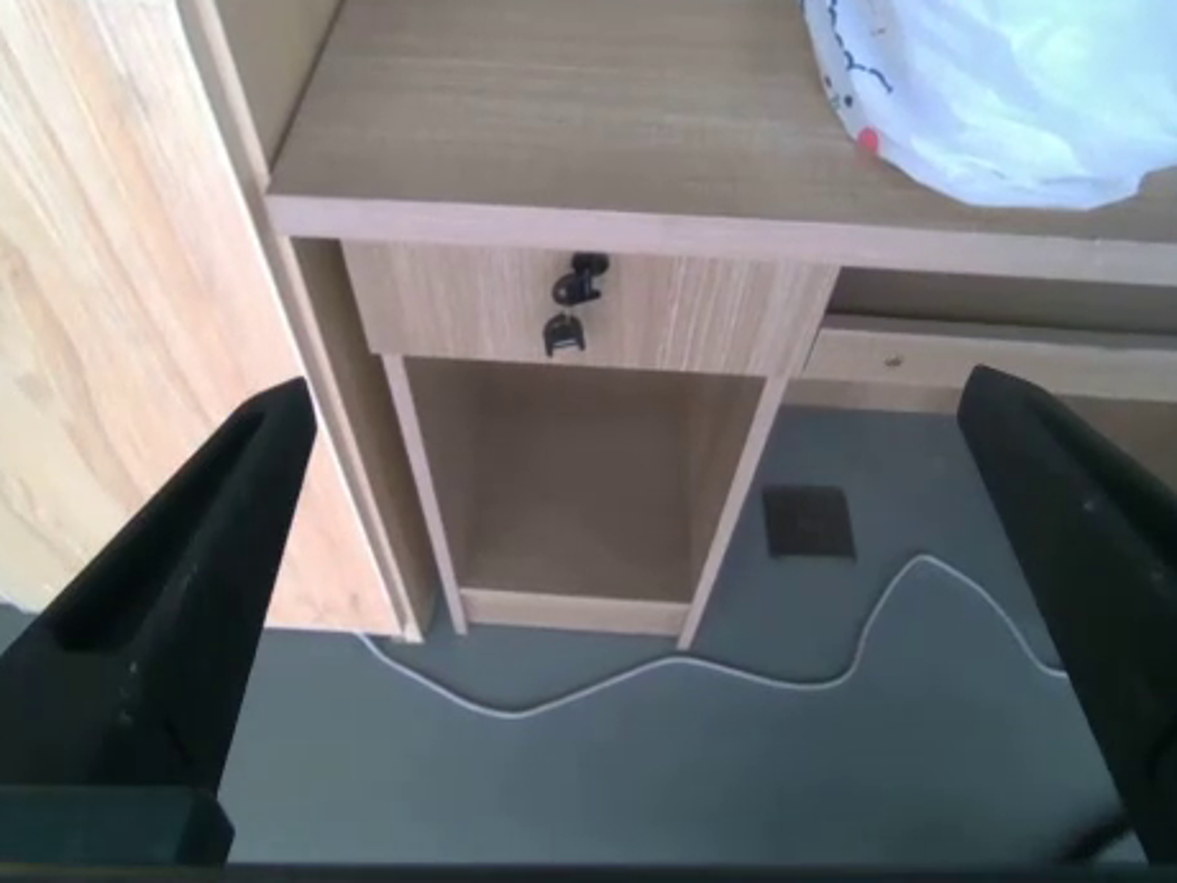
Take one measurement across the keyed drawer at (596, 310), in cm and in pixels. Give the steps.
Real size ≈ 27.3 cm
Endpoints: (356, 298), (816, 321)
Size in the image = √((816 − 356)² + (321 − 298)²) = 461 px
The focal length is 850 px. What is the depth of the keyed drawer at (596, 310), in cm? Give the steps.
Depth = focal length × real size / size in the image = 850 × 27.3 / 461 = 50.3 cm
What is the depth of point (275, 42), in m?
0.44
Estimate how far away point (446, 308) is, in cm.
50.1
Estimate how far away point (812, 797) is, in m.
0.92
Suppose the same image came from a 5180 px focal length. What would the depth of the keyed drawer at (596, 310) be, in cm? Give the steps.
Depth = focal length × real size / size in the image = 5180 × 27.3 / 461 = 306.8 cm
